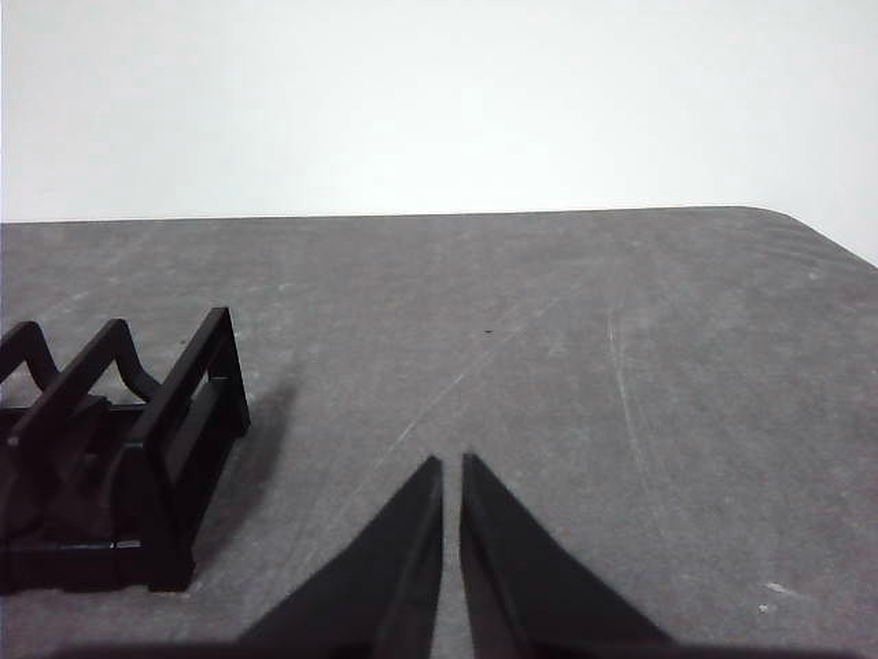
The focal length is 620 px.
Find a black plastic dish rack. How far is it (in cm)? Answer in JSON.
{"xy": [96, 515], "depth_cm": 26.8}
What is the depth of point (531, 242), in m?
0.65
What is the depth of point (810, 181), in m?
0.72
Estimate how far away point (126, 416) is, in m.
0.34
